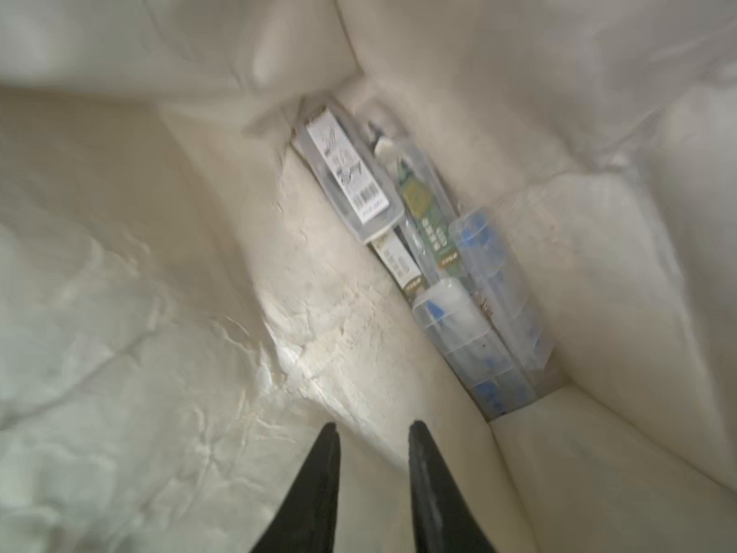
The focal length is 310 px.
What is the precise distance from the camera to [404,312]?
0.847 ft

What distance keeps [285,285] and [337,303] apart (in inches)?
1.67

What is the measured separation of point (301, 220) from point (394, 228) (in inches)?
3.06

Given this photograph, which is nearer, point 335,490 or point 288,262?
point 335,490

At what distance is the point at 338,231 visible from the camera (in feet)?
0.844

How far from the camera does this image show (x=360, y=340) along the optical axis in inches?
9.41

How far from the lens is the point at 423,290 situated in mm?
255

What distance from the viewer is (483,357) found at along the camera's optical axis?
0.251 meters

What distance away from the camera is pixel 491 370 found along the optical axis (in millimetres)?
252

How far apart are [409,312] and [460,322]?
4.2 centimetres

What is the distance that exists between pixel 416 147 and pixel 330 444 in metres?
0.227

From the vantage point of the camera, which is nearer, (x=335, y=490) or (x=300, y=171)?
(x=335, y=490)

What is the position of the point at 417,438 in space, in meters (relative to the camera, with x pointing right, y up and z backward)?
(0.014, -0.044, -0.090)

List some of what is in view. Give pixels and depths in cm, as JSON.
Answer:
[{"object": "green-labelled pack", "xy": [424, 210], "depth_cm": 25.5}]

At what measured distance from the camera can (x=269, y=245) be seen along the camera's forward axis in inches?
9.66

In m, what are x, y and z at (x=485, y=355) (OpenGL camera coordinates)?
(0.095, -0.060, -0.250)

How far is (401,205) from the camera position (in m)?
0.254
